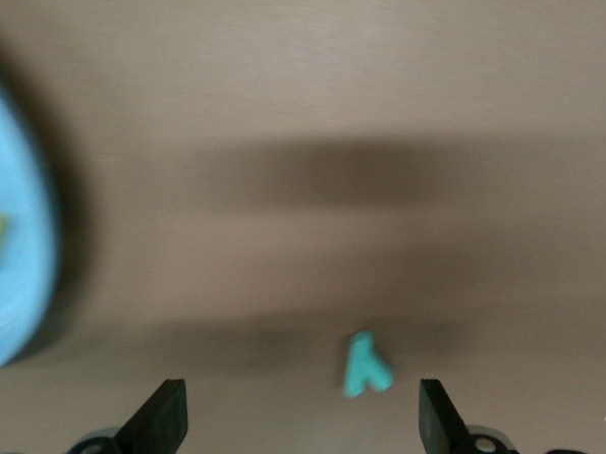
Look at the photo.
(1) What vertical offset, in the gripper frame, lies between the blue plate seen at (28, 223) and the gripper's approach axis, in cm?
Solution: up 6.8 cm
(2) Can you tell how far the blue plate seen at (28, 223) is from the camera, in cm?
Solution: approx. 17.0 cm
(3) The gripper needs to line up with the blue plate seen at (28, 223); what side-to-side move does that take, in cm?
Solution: left 12.0 cm
